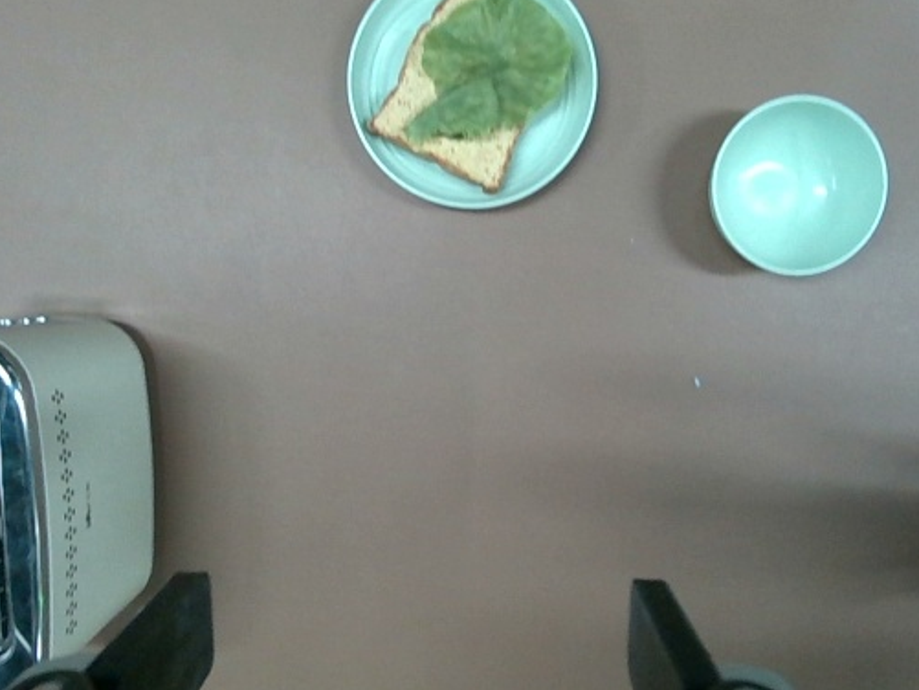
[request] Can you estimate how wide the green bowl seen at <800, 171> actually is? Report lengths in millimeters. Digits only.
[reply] 131
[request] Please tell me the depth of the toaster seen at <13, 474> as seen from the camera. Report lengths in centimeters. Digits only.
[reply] 44.3
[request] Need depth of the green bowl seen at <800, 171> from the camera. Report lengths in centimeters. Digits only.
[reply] 57.5
